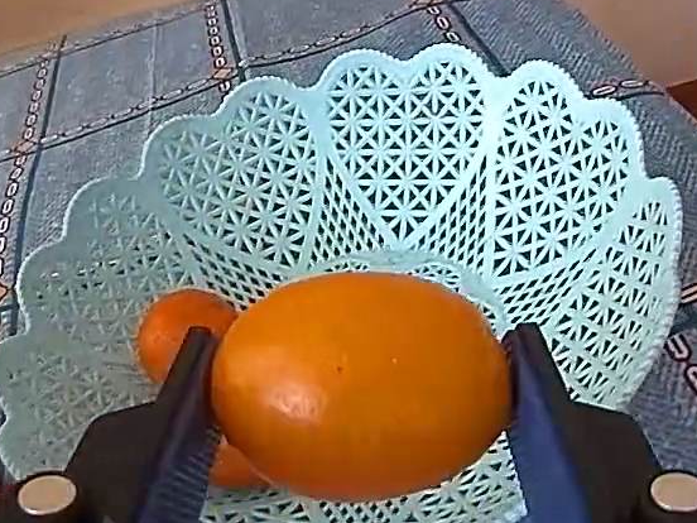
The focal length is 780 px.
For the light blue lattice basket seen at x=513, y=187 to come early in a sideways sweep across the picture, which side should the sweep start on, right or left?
right
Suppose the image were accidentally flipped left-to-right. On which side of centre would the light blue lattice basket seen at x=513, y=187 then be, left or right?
left
